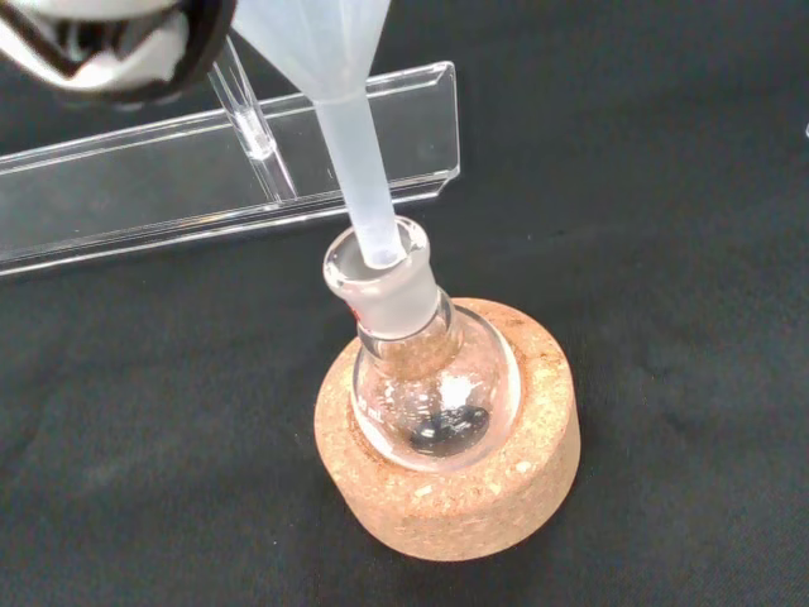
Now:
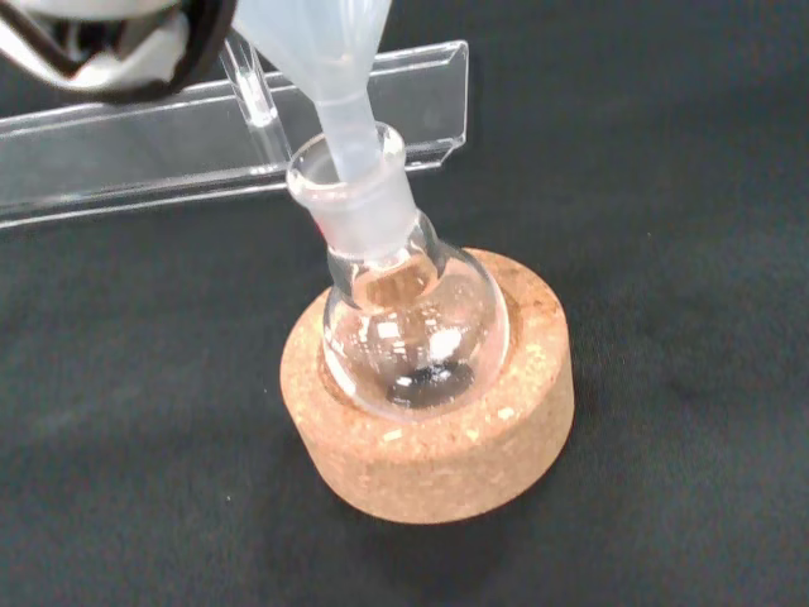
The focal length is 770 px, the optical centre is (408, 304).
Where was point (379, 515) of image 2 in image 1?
[414, 554]
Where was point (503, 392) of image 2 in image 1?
[519, 445]
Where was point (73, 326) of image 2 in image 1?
[106, 376]
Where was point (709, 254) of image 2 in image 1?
[694, 284]
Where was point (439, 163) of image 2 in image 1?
[435, 194]
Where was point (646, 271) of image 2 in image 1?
[637, 302]
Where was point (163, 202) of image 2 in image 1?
[175, 242]
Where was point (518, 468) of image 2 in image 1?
[536, 509]
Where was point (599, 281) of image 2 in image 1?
[595, 314]
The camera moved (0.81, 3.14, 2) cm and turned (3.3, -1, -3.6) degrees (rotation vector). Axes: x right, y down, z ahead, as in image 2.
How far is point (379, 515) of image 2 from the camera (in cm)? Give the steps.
Match in image 1: (414, 554)
Lens distortion: small
With the camera's turn undone = (414, 554) rotated by (-3.3, 1, 3.6) degrees = (410, 604)
Shift in y = 604 - 515 = 89 px
Pixels from centre = 604 - 304 = 300 px
Depth = (focal length * move down - pixels from centre * move ahead) / shift = (770 * 3.14 - 300 * 2) / 89 = (2417.8 - 600) / 89 = 1817.8 / 89 = 20.4 cm
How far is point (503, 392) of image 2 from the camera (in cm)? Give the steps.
Match in image 1: (519, 445)
Lens distortion: small
With the camera's turn undone = (519, 445) rotated by (-3.3, 1, 3.6) degrees = (524, 499)
Shift in y = 499 - 392 = 107 px
Pixels from centre = 499 - 304 = 195 px
Depth = (focal length * move down - pixels from centre * move ahead) / shift = (770 * 3.14 - 195 * 2) / 107 = (2417.8 - 390) / 107 = 2027.8 / 107 = 19.0 cm
